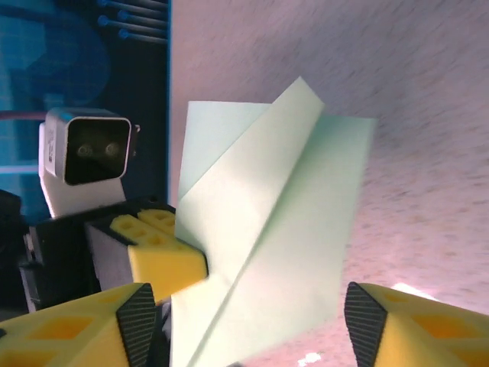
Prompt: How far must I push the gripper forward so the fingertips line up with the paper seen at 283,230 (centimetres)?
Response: 4.6

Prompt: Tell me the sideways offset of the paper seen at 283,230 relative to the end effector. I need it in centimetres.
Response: 1.5 right

